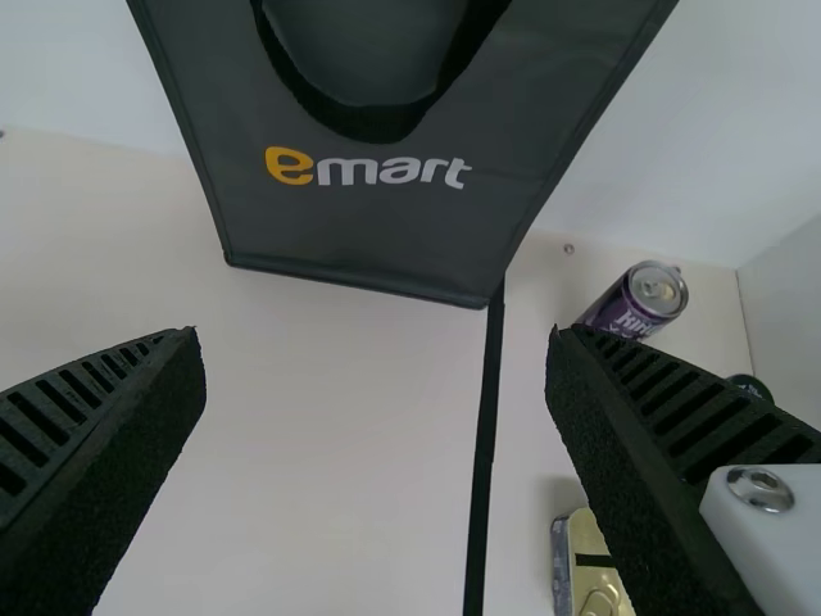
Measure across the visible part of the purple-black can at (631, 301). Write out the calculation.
Physical span: about 5.4 cm
Endpoints: (614, 283), (659, 329)
Span in the image = sqrt((659 - 614)^2 + (329 - 283)^2) = 64 px
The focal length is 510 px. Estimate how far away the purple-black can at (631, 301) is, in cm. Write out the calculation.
Depth = focal length * physical span / span in the image = 510 * 5.4 / 64 = 43.0 cm
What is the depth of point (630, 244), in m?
0.630
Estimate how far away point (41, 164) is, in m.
0.572
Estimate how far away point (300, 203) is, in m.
0.424
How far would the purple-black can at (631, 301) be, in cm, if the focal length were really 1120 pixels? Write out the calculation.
Depth = focal length * physical span / span in the image = 1120 * 5.4 / 64 = 94.5 cm
